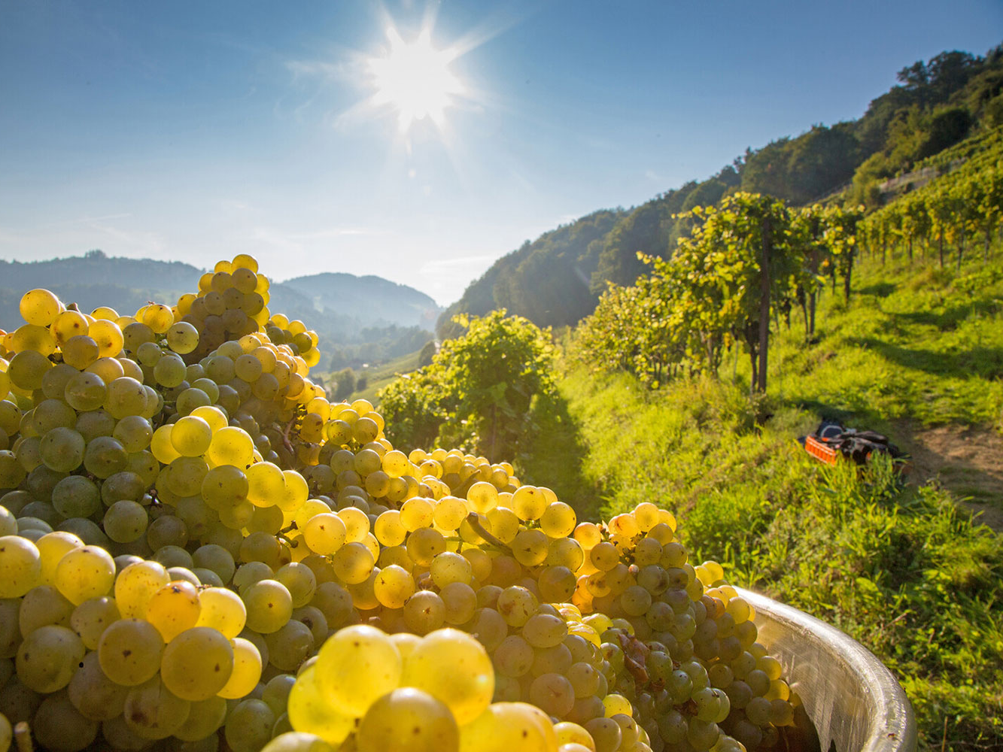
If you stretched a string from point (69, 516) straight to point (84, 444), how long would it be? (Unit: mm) 14
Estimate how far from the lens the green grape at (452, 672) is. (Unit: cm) 10.0
